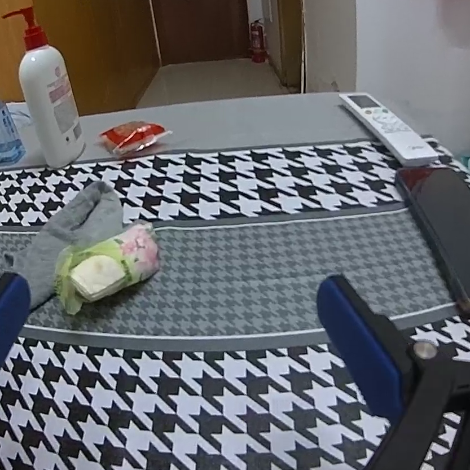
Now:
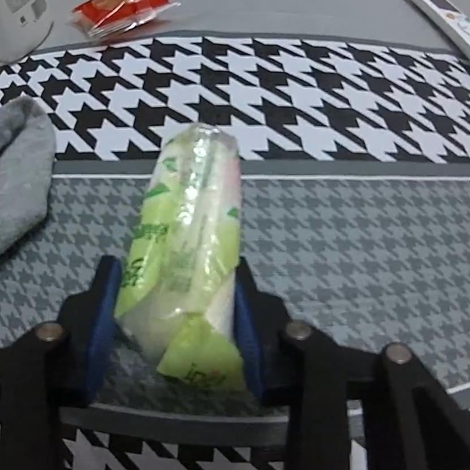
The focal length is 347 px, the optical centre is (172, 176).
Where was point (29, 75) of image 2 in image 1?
[72, 177]
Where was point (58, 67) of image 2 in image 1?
[92, 173]
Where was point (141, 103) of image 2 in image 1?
[147, 194]
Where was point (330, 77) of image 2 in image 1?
[265, 171]
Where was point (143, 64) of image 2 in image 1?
[148, 172]
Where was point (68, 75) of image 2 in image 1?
[100, 178]
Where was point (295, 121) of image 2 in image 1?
[237, 198]
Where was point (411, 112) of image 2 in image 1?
[319, 184]
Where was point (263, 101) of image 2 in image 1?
[219, 189]
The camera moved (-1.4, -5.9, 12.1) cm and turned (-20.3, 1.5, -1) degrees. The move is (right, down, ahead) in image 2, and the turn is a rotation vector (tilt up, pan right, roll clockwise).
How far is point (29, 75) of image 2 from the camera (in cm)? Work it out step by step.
Match in image 1: (72, 177)
Lens distortion: too large to triangulate
Estimated depth ~ 24.2 cm
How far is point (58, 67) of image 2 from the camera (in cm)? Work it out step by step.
Match in image 1: (92, 173)
Lens distortion: too large to triangulate
Estimated depth ~ 23.9 cm
